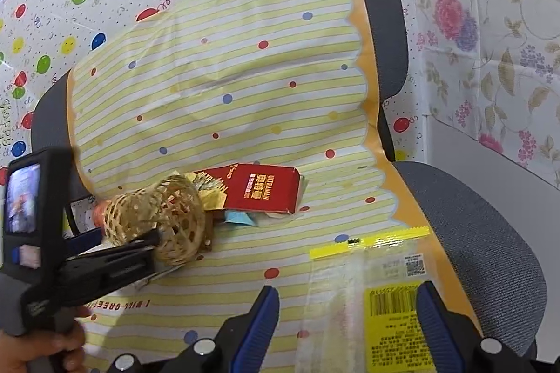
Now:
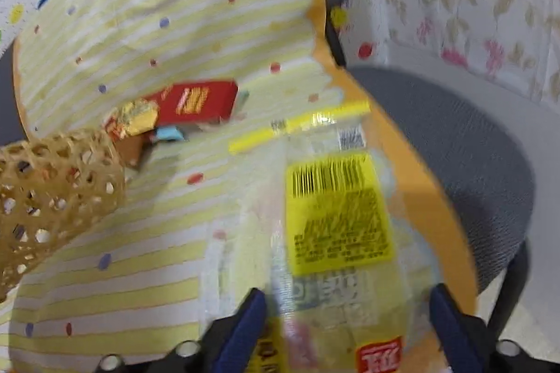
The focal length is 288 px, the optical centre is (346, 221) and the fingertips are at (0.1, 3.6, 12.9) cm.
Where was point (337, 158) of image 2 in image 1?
[404, 284]
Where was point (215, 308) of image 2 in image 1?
out of view
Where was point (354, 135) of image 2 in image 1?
[417, 261]
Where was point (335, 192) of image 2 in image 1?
[403, 314]
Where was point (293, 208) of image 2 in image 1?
[371, 324]
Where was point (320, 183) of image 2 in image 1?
[391, 306]
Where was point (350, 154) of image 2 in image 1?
[414, 281]
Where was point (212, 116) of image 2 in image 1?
[279, 207]
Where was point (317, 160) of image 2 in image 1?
[389, 284]
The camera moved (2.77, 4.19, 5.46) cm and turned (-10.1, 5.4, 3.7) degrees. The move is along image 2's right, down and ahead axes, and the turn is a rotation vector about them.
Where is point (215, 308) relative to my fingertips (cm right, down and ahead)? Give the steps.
Same point in image 1: out of view, so can't triangulate
Estimated depth ~ 12.3 cm
Right of the camera ~ -6.2 cm
Down from the camera ~ 4.1 cm
Offset = (right, down, depth) - fingertips = (-6.2, 4.1, 12.3) - (0.1, 3.6, 12.9) = (-6.3, 0.5, -0.6) cm
If I closed now, would that point be between the fingertips? no
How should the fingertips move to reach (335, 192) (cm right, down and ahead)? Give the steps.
Same point in image 1: (403, 314)
Lens distortion: too large to triangulate
Estimated depth ~ 13.9 cm
Right of the camera = (x - centre x) * depth / focal length = (335 - 346) * 13.9 / 288 = -0.5 cm
Down from the camera = (y - centre y) * depth / focal length = (192 - 221) * 13.9 / 288 = -1.4 cm
Offset = (right, down, depth) - fingertips = (-0.5, -1.4, 13.9) - (0.1, 3.6, 12.9) = (-0.6, -5.0, 1.0) cm
If I closed now, would that point be between the fingertips? no
